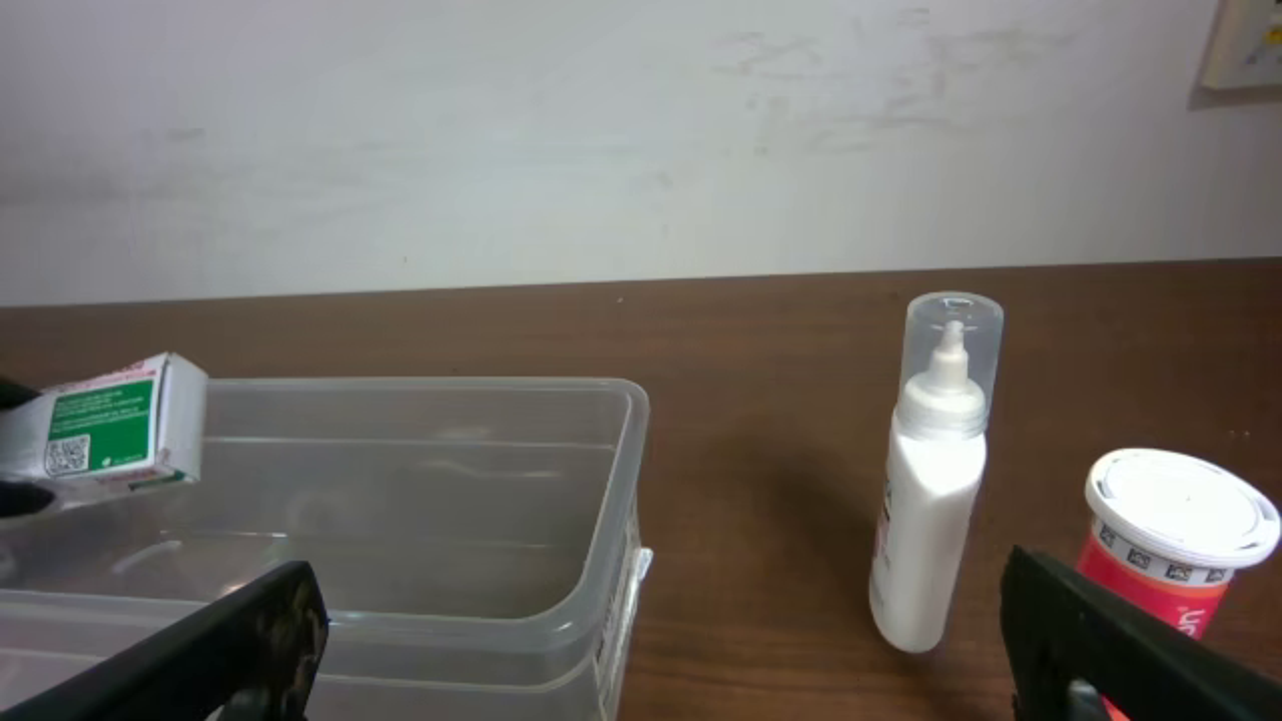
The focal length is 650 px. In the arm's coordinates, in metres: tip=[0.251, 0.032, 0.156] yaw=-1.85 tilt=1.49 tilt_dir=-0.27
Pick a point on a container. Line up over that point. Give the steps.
Container: at (1186, 521)
Going straight down, the gripper lands: below the picture
Error right in the picture ≈ 0.149 m
Error up in the picture ≈ 0.070 m
Picture right, in the arm's axes = (cos(yaw), sin(yaw)) = (cos(-1.85), sin(-1.85)) = (-0.276, -0.961)
Picture up, in the arm's axes = (-sin(yaw), cos(yaw)) = (0.961, -0.276)
Move = error right * picture right + error up * picture up = 0.149 * (-0.276, -0.961) + 0.070 * (0.961, -0.276) = (0.026, -0.163) m
Target = tip + move = (0.251, 0.032) + (0.026, -0.163) = (0.277, -0.131) m
Length of the move = sqrt(0.026^2 + (-0.163)^2) = 0.165 m
Lined up before the move (within 0.02 m)? 0.165 >= 0.02, so no
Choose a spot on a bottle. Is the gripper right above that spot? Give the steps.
Bottle: at (936, 459)
Going straight down, the gripper lands: below the picture
Error right in the picture ≈ 0.096 m
Error up in the picture ≈ 0.111 m
Picture right, in the arm's axes = (cos(yaw), sin(yaw)) = (cos(-1.85), sin(-1.85)) = (-0.276, -0.961)
Picture up, in the arm's axes = (-sin(yaw), cos(yaw)) = (0.961, -0.276)
Move = error right * picture right + error up * picture up = 0.096 * (-0.276, -0.961) + 0.111 * (0.961, -0.276) = (0.080, -0.123) m
Target = tip + move = (0.251, 0.032) + (0.080, -0.123) = (0.331, -0.091) m
Length of the move = sqrt(0.080^2 + (-0.123)^2) = 0.147 m
Lined up (within 0.02 m)? 0.147 >= 0.02, so no
